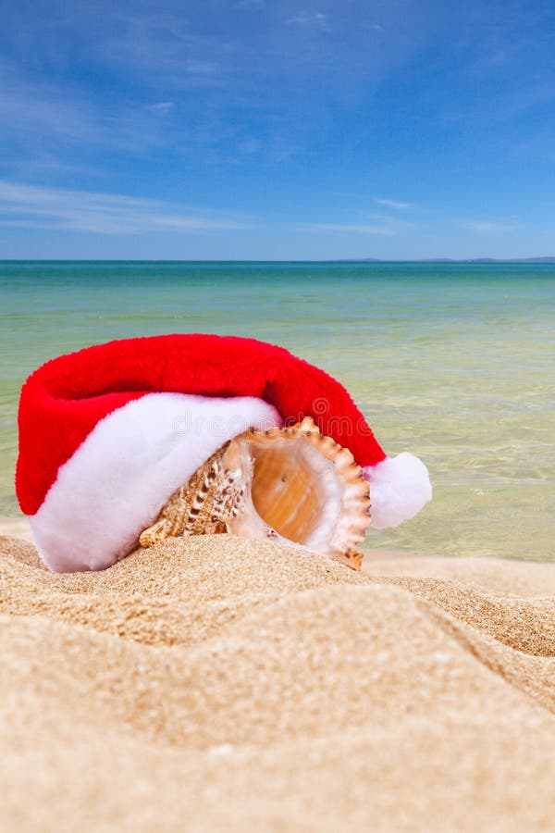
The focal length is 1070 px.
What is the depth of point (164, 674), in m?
0.549
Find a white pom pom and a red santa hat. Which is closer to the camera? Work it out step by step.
White pom pom: at (397, 490), depth ≈ 87.4 cm
Red santa hat: at (171, 432), depth ≈ 78.4 cm
Compare the depths: 78.4 < 87.4
Closer: red santa hat
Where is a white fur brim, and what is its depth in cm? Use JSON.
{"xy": [134, 473], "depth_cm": 78.0}
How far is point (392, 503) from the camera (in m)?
0.874
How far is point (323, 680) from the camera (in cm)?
54.4
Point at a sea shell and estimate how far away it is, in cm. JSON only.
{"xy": [275, 494], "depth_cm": 86.3}
